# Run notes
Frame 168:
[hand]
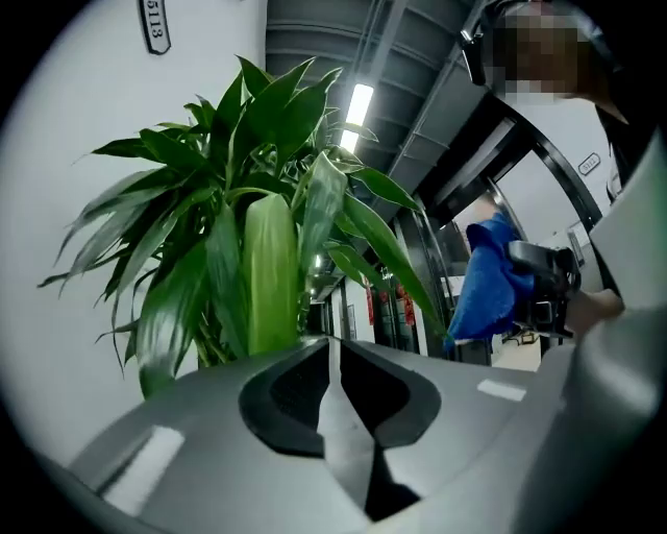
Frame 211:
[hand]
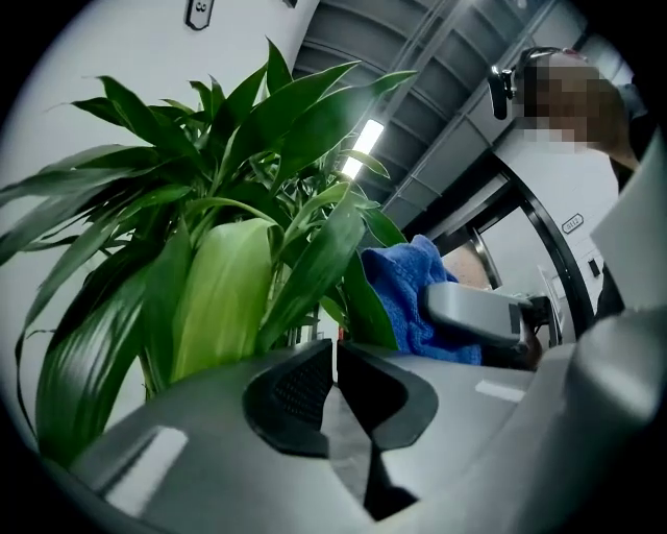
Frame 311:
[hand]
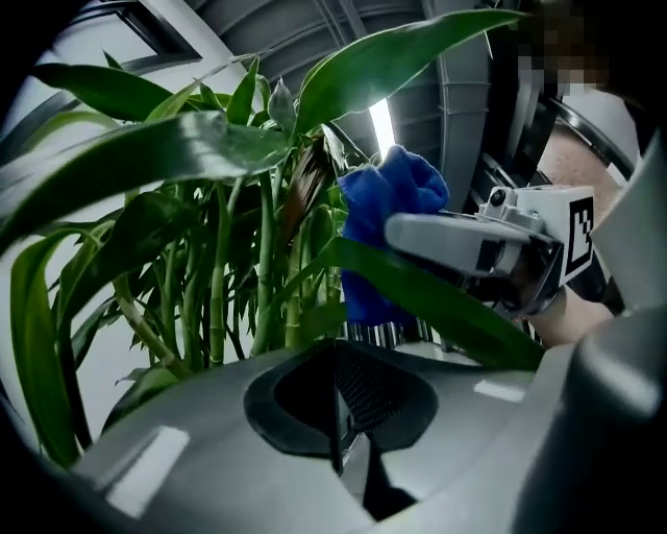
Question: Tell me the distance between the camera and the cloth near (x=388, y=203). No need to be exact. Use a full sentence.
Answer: In camera coordinates, the cloth near (x=388, y=203) has a depth of 0.1 m.

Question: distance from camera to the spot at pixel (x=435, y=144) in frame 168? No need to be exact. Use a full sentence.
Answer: The distance from the camera to the spot at pixel (x=435, y=144) in frame 168 is 1.5 m.

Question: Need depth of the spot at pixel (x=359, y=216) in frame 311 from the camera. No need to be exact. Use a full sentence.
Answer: The distance from the camera to the spot at pixel (x=359, y=216) in frame 311 is 0.1 m.

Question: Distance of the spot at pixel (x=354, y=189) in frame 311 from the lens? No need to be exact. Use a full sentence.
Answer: From where the picture was taken, the spot at pixel (x=354, y=189) in frame 311 is about 0.1 m away.

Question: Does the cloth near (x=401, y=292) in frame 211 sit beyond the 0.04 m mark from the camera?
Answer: yes

